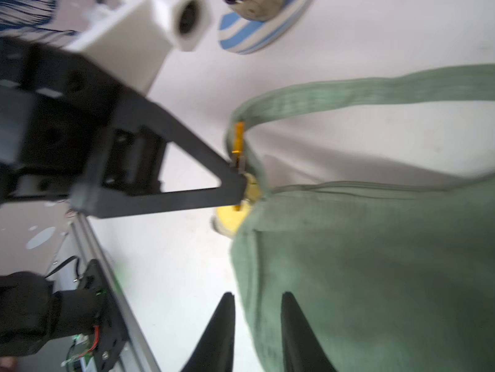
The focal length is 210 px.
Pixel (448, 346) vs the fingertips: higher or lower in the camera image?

lower

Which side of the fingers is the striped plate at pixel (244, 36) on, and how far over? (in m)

0.025 m to the left

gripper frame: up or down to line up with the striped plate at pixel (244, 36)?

up

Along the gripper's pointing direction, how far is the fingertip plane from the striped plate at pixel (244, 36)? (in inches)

14.5 in

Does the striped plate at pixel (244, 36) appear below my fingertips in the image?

no

